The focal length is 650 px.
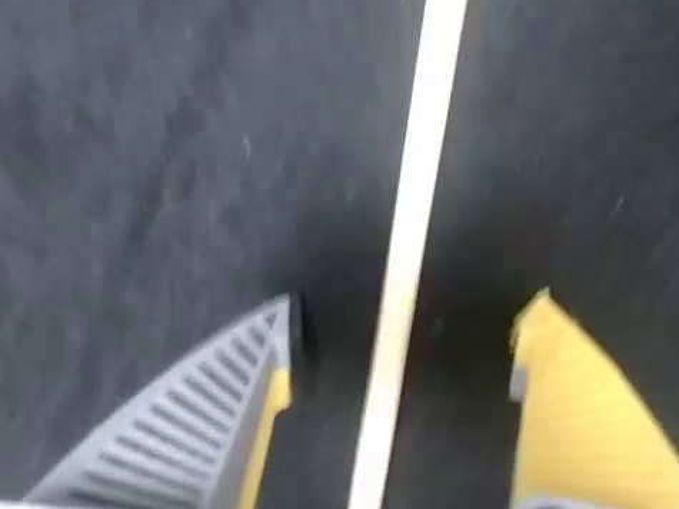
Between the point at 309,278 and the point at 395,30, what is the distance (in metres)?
0.046

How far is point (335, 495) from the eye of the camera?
0.139 metres

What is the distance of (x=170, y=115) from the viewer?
0.106m

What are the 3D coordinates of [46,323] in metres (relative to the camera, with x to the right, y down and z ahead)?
(-0.054, 0.013, 0.121)

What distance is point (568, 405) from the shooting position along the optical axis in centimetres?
10.2

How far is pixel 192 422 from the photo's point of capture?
98mm

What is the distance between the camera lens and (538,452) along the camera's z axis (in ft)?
0.304

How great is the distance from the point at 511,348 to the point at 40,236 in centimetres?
8.9

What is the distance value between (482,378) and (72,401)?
0.262 feet

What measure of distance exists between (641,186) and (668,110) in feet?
0.044

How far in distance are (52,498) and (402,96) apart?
0.252 feet

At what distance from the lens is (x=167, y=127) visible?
107 mm

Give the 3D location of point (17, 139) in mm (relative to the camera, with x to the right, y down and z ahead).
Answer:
(-54, -19, 107)

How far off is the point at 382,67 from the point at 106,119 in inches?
1.82

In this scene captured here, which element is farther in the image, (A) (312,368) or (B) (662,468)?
(A) (312,368)

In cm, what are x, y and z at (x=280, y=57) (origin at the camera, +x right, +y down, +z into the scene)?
(-0.9, -3.2, 10.3)

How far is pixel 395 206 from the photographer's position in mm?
114

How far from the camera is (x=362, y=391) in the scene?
0.129 metres

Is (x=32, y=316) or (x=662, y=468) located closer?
(x=662, y=468)

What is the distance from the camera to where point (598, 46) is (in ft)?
0.342
